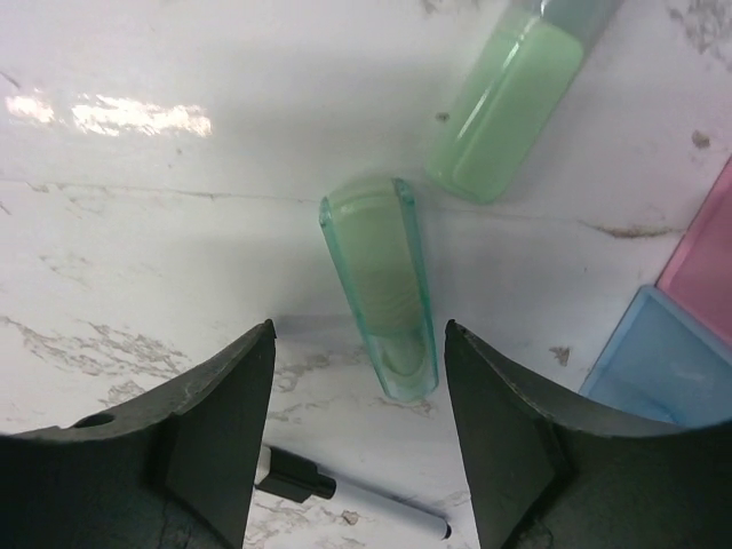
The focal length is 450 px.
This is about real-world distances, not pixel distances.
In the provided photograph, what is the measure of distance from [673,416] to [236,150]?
15.6cm

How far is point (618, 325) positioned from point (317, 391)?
0.381 ft

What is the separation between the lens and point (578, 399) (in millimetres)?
86

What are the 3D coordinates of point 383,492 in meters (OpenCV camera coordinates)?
(0.009, 0.101, 0.207)

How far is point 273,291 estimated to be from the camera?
0.15 m

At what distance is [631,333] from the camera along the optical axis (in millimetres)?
162

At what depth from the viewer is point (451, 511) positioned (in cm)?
22.0

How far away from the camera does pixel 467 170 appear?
11.4 centimetres

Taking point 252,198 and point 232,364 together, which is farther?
point 252,198

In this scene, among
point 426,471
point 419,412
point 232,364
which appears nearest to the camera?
point 232,364

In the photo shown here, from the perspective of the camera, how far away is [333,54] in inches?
4.44

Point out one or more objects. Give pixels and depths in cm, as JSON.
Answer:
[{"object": "green stick", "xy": [509, 108], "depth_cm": 10.6}, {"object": "thin black-capped pen", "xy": [343, 498], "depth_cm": 19.6}, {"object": "mint stick", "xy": [384, 287], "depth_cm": 13.5}]

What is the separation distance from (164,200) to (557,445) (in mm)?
116

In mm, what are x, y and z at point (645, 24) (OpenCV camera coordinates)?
(74, -65, 116)

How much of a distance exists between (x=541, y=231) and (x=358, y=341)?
0.237 feet

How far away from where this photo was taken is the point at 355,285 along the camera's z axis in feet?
0.44

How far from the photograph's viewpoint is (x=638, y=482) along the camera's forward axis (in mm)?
50

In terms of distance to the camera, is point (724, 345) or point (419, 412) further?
point (419, 412)
